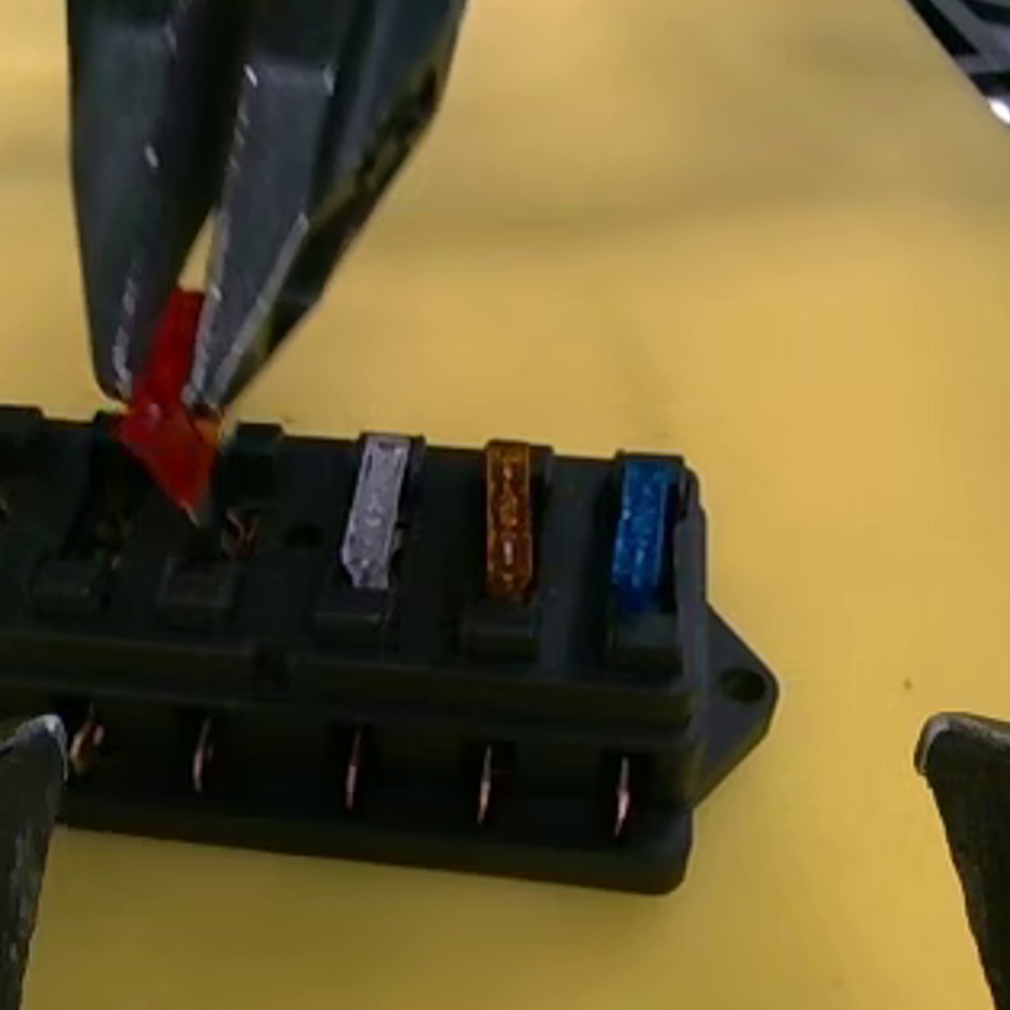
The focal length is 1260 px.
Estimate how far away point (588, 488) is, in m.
0.152
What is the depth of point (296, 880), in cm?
15.1
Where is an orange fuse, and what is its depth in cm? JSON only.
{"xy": [508, 460], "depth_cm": 14.8}
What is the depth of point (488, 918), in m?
0.147
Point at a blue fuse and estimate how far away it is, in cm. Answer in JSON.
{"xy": [642, 476], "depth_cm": 14.8}
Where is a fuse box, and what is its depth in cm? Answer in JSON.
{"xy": [444, 658], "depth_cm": 13.8}
